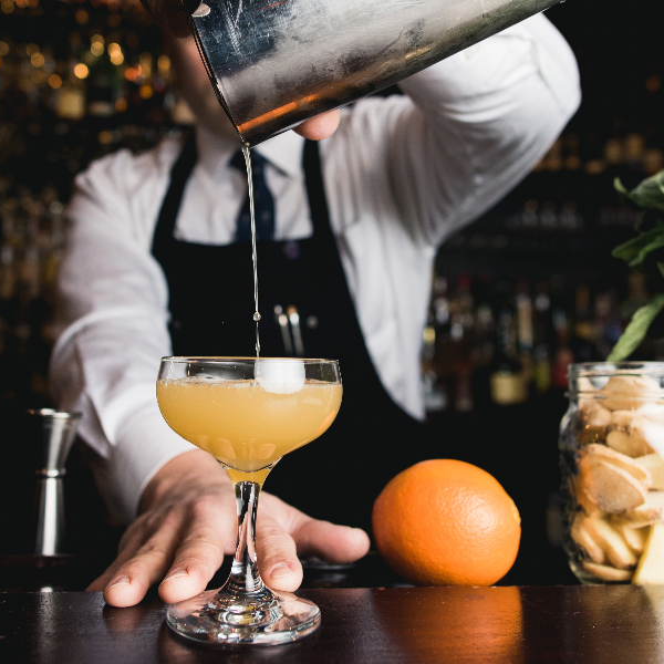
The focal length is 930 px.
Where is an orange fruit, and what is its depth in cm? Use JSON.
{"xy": [446, 525], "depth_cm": 50.3}
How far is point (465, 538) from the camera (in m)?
0.501
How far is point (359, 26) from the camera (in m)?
0.449
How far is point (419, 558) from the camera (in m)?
0.510
